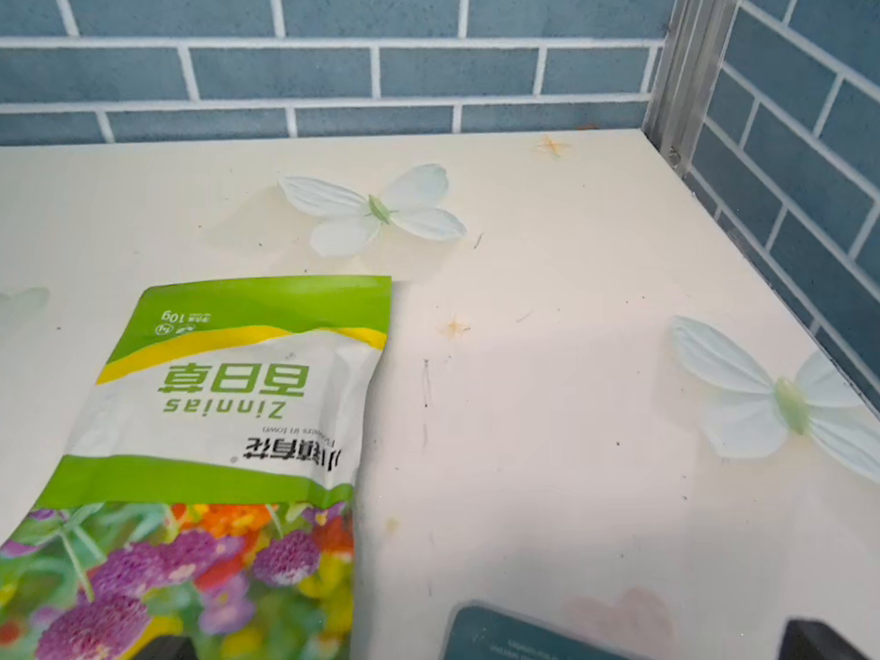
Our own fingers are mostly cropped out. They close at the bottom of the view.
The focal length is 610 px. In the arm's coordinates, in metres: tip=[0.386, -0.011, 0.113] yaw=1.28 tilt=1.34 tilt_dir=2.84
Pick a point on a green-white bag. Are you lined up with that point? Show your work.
Green-white bag: at (200, 493)
Spot straight below the gripper: below the image
Gap right in the image ~ -0.090 m
Gap up in the image ~ 0.083 m
Image right, in the arm's axes = (cos(yaw), sin(yaw)) = (cos(1.28), sin(1.28)) = (0.287, 0.958)
Image up, in the arm's axes = (-sin(yaw), cos(yaw)) = (-0.958, 0.287)
Move = gap right * image right + gap up * image up = -0.090 * (0.287, 0.958) + 0.083 * (-0.958, 0.287) = (-0.105, -0.062) m
Target = tip + move = (0.386, -0.011) + (-0.105, -0.062) = (0.281, -0.073) m
Distance to move = sqrt((-0.105)**2 + (-0.062)**2) = 0.122 m
Lined up (within 0.02 m)? 0.122 >= 0.02, so no
